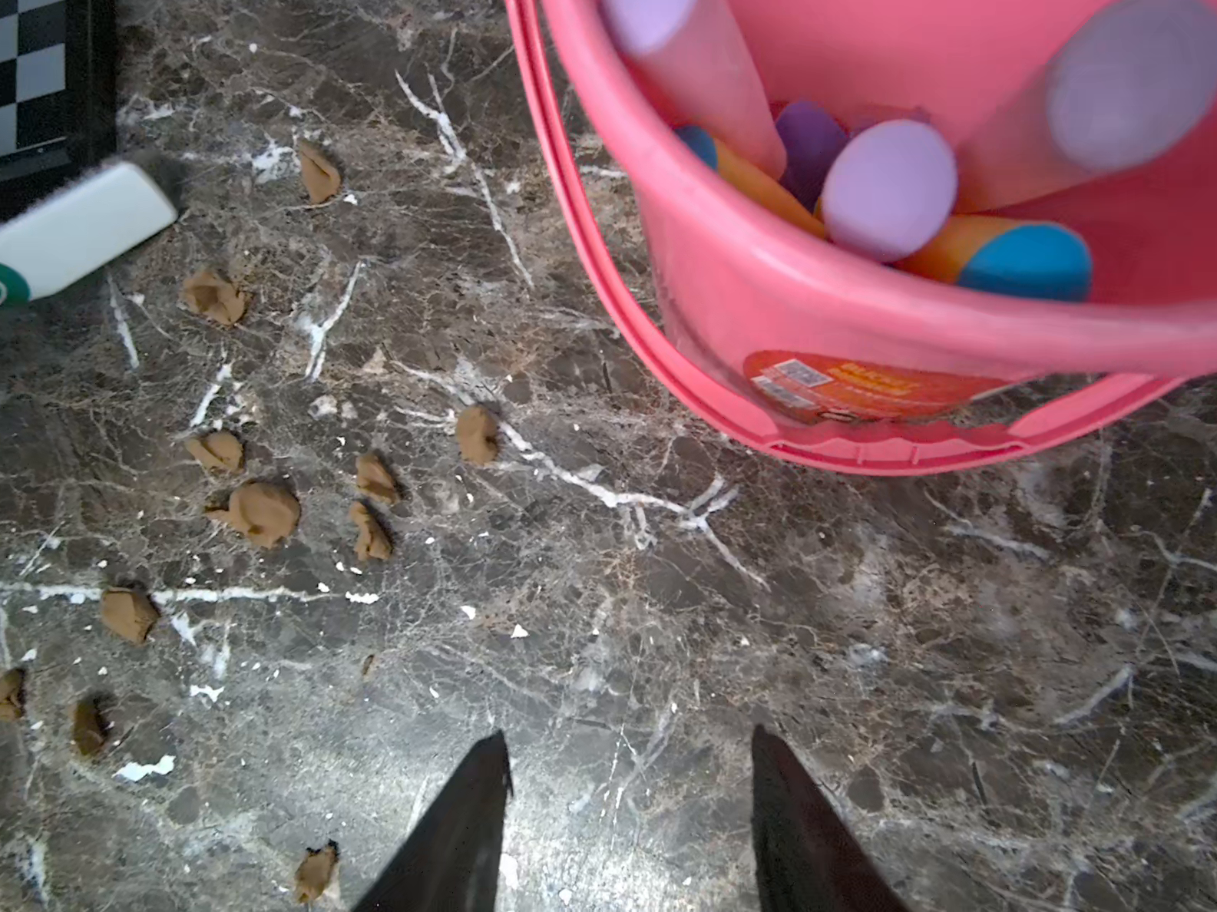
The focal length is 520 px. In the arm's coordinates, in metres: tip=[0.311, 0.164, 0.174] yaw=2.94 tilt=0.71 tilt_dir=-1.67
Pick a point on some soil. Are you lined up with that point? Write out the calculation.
Soil: pixel (256, 510)
Going straight down, the gripper lands at: (650, 660)
Error right in the picture ~ -0.202 m
Error up in the picture ~ 0.067 m
Picture right, in the arm's axes = (cos(yaw), sin(yaw)) = (cos(2.94), sin(2.94)) = (-0.980, 0.200)
Picture up, in the arm's axes = (-sin(yaw), cos(yaw)) = (-0.200, -0.980)
Move = error right * picture right + error up * picture up = -0.202 * (-0.980, 0.200) + 0.067 * (-0.200, -0.980) = (0.185, -0.106) m
New position = tip + move = (0.311, 0.164) + (0.185, -0.106) = (0.496, 0.058) m
Length of the move = sqrt(0.185**2 + (-0.106)**2) = 0.213 m
Lined up (within 0.02 m)? 0.213 >= 0.02, so no
